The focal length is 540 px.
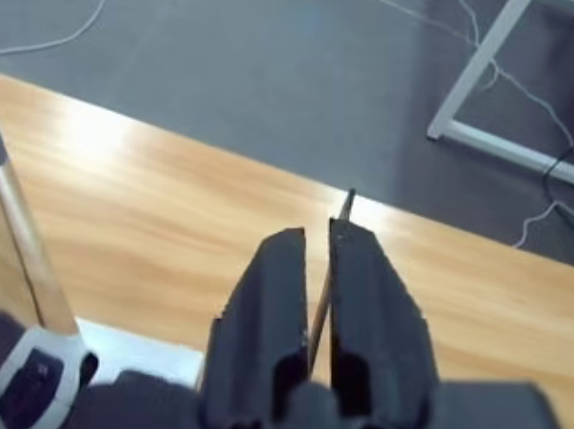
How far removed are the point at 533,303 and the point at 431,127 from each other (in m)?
1.38

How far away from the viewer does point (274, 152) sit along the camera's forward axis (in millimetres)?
1679

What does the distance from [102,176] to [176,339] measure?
0.19 meters

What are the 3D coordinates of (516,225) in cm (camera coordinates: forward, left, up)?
(174.6, -75.9, -3.6)

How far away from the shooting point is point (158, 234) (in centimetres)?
52.1

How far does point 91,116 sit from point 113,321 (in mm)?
239

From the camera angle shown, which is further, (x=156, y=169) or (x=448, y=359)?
(x=156, y=169)

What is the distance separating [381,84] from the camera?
6.598 ft

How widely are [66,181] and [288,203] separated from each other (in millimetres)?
221

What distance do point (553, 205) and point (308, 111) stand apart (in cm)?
90.9

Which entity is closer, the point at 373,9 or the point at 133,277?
the point at 133,277

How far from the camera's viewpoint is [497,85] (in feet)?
7.21

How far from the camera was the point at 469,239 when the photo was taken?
24.16 inches

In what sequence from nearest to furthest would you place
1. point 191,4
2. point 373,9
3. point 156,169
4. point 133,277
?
point 133,277 → point 156,169 → point 191,4 → point 373,9

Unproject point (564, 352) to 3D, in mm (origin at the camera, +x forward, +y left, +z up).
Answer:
(550, -295, -146)

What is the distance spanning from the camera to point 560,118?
2180 millimetres

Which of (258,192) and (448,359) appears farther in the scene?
(258,192)

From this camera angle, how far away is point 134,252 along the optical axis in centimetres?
50.4

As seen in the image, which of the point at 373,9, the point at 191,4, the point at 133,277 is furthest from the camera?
the point at 373,9

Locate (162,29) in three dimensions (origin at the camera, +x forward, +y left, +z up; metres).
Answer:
(1.890, 0.419, 0.620)

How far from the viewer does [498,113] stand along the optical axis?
209.3 cm

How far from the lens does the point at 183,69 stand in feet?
5.91
